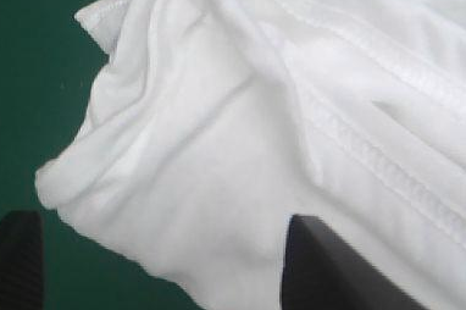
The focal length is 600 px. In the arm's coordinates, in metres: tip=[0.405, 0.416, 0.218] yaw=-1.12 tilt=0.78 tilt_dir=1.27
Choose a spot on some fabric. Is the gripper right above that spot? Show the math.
Fabric: at (337, 65)
Spot straight below the gripper: (352, 227)
Error right in the image ≈ 0.002 m
Error up in the image ≈ 0.057 m
Image right, in the arm's axes = (cos(yaw), sin(yaw)) = (cos(-1.12), sin(-1.12)) = (0.436, -0.900)
Image up, in the arm's axes = (-sin(yaw), cos(yaw)) = (0.900, 0.436)
Move = error right * image right + error up * image up = 0.002 * (0.436, -0.900) + 0.057 * (0.900, 0.436) = (0.052, 0.023) m
Target = tip + move = (0.405, 0.416) + (0.052, 0.023) = (0.457, 0.439) m
Length of the move = sqrt(0.052^2 + 0.023^2) = 0.057 m
Lined up (within 0.02 m)? 0.057 >= 0.02, so no
